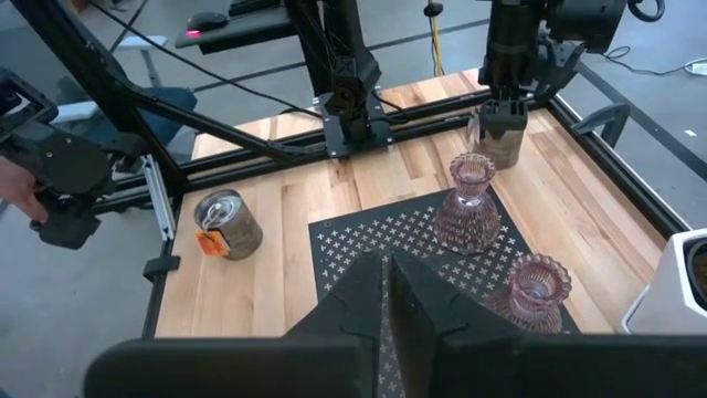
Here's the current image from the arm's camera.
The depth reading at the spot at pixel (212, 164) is seventy-three centimetres.
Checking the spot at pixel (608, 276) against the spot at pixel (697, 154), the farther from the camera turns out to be the spot at pixel (697, 154).
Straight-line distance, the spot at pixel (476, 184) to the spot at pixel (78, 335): one hundred eighty-six centimetres.
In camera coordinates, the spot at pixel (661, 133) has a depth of one hundred sixty-eight centimetres.
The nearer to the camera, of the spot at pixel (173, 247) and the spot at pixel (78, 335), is the spot at pixel (173, 247).
